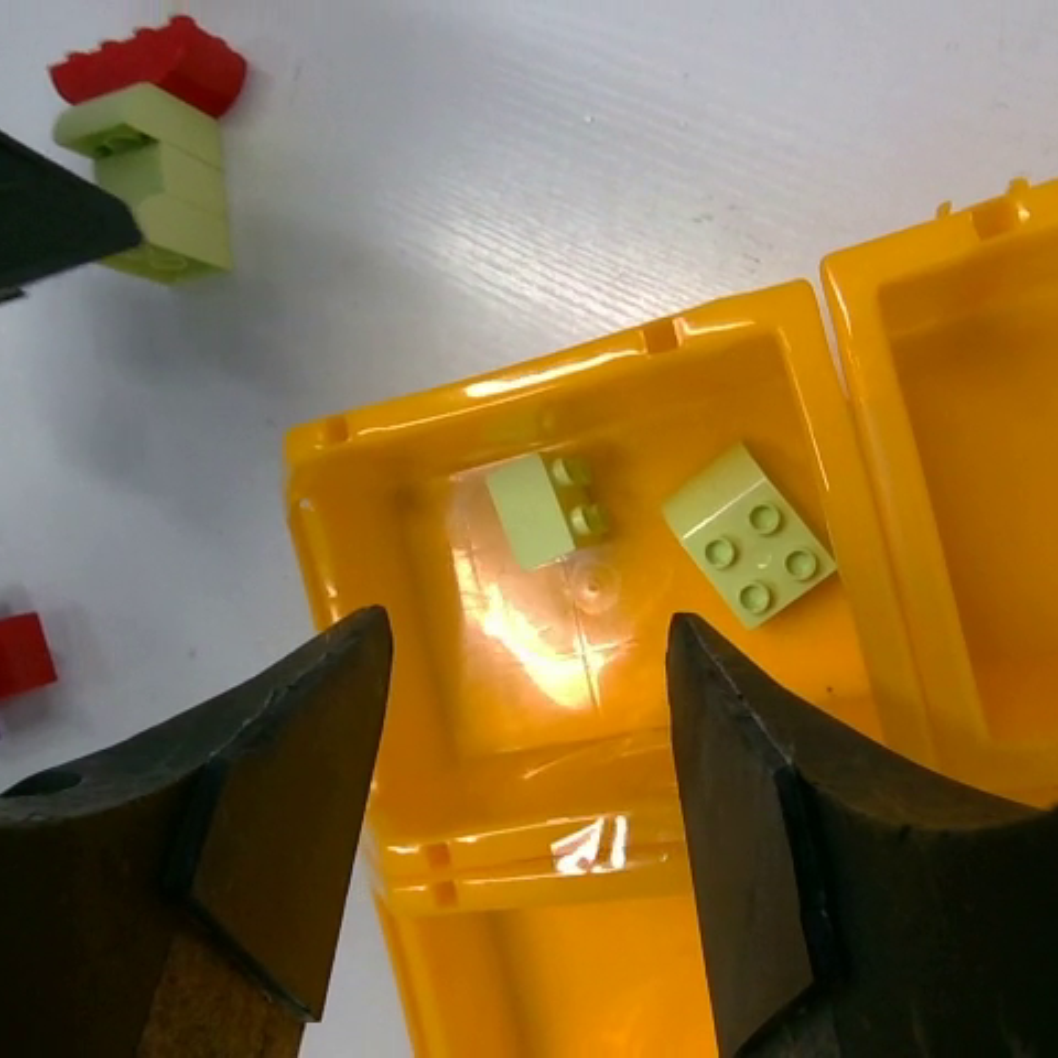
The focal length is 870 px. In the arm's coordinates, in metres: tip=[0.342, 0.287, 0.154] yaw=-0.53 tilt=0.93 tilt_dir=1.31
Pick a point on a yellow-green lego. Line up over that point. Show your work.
Yellow-green lego: at (730, 519)
Where the gripper would land: (683, 587)
Gap right in the picture ≈ 0.017 m
Gap up in the picture ≈ 0.020 m
Picture right, in the arm's axes = (cos(yaw), sin(yaw)) = (cos(-0.53), sin(-0.53)) = (0.863, -0.506)
Picture up, in the arm's axes = (-sin(yaw), cos(yaw)) = (0.506, 0.863)
Move = gap right · picture right + gap up · picture up = 0.017 · (0.863, -0.506) + 0.020 · (0.506, 0.863) = (0.025, 0.009) m
New position = tip + move = (0.342, 0.287) + (0.025, 0.009) = (0.367, 0.296) m
Length of the move = √(0.025² + 0.009²) = 0.027 m
Lined up to begin with (within 0.02 m)? 0.027 ≥ 0.02, so no
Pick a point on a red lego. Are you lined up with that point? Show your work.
Red lego: at (177, 56)
Where the gripper would land: (683, 587)
Gap right in the picture ≈ -0.167 m
Gap up in the picture ≈ 0.179 m
Picture right, in the arm's axes = (cos(yaw), sin(yaw)) = (cos(-0.53), sin(-0.53)) = (0.863, -0.506)
Picture up, in the arm's axes = (-sin(yaw), cos(yaw)) = (0.506, 0.863)
Move = gap right · picture right + gap up · picture up = -0.167 · (0.863, -0.506) + 0.179 · (0.506, 0.863) = (-0.054, 0.239) m
New position = tip + move = (0.342, 0.287) + (-0.054, 0.239) = (0.288, 0.526) m
Length of the move = √((-0.054)² + 0.239²) = 0.245 m
Lined up (within 0.02 m)? 0.245 ≥ 0.02, so no
